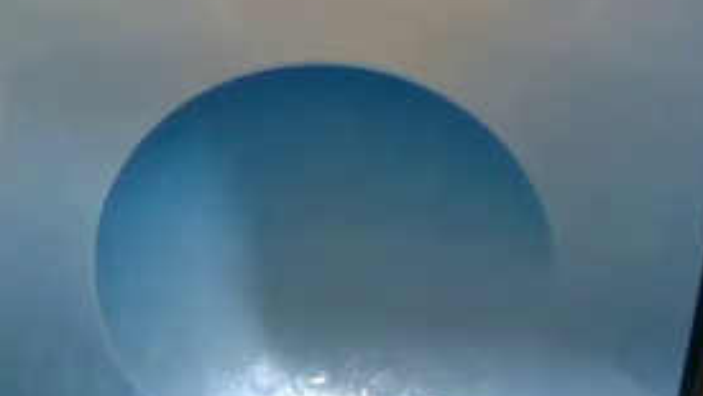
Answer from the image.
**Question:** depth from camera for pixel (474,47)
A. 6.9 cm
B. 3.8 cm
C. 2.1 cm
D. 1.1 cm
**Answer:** A

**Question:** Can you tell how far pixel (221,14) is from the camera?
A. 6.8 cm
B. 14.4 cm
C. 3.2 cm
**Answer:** A

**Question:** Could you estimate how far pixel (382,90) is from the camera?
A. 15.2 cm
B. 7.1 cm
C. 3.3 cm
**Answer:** B

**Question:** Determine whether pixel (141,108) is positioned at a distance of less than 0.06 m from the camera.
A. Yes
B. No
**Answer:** B

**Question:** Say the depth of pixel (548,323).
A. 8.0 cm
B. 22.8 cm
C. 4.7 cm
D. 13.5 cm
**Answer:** A

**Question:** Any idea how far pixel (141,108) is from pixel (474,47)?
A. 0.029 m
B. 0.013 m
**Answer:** A

